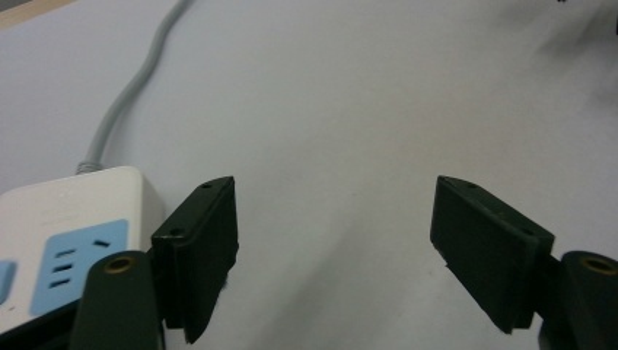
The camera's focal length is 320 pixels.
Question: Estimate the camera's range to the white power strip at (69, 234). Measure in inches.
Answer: ~5.4 in.

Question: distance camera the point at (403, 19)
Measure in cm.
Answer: ~30.6 cm.

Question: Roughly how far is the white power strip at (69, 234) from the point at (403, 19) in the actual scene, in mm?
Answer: ~314 mm.

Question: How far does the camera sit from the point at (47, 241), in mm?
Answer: ~135 mm.

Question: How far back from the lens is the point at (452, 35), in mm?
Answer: ~288 mm.

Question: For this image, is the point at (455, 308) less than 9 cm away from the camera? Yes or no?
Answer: No.

